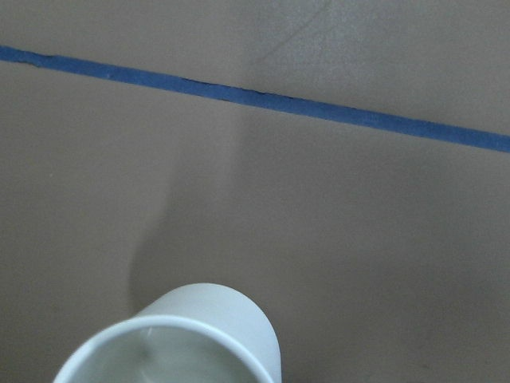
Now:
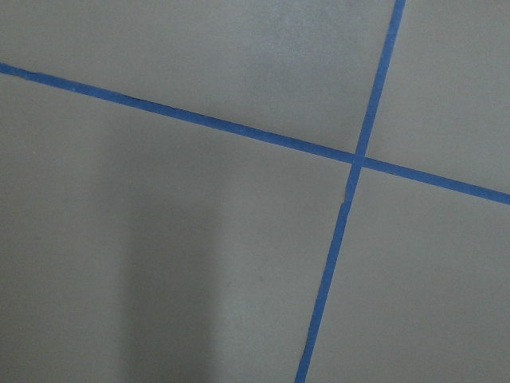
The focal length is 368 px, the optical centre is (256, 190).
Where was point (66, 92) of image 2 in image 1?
[97, 82]
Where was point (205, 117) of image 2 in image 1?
[313, 103]
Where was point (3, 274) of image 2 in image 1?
[10, 368]
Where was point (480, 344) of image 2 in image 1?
out of view
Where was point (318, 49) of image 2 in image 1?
out of view
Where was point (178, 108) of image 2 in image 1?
[268, 93]
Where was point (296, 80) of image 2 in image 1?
[456, 34]
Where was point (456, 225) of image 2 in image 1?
out of view
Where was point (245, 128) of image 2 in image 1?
[377, 116]
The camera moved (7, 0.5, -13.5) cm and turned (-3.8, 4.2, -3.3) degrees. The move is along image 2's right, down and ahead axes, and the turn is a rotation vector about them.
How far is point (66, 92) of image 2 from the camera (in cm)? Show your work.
Match in image 1: (97, 82)
Lens distortion: small
Corrected for the turn = (97, 82) rotated by (3.8, -4.2, 3.3) degrees = (67, 40)
Parallax in y = 40 - 92 = -52 px
Pixels from centre = 40 - 190 = -150 px
Depth = (focal length * move down - pixels from centre * move ahead) / parallax = (368 * 0.5 - (-150) * (-13.5)) / (-52) = (184 - 2025) / (-52) = -1841 / (-52) = 35.4 cm
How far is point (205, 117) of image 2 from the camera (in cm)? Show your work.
Match in image 1: (313, 103)
Lens distortion: small
Corrected for the turn = (313, 103) rotated by (3.8, -4.2, 3.3) degrees = (292, 80)
Parallax in x = 292 - 205 = 87 px
Pixels from centre = 292 - 256 = 36 px
Depth = (focal length * move right - pixels from centre * move ahead) / parallax = (368 * 7 - 36 * (-13.5)) / 87 = (2576 - (-486)) / 87 = 3062 / 87 = 35.2 cm
